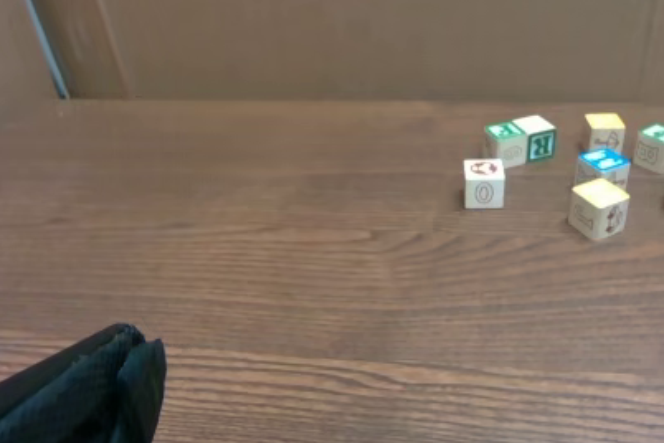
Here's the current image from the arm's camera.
> If the camera were centred on the patterned block near (602, 164) and should pan to centre the pale cube near (484, 171), which pan direction would be an error, right or left?
right
> If I poke the right side of the cream lettered block near (598, 197), as seen in the image, does it move closer to the pale cube near (484, 171)?
yes
